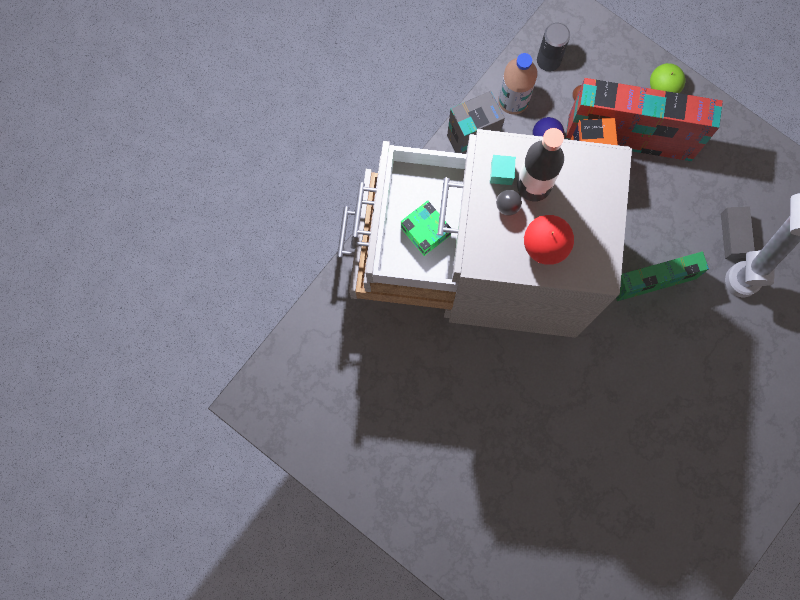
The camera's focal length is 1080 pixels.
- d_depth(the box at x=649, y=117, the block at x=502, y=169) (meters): 0.31
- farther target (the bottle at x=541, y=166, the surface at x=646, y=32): surface at x=646, y=32
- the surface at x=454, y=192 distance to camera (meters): 2.00
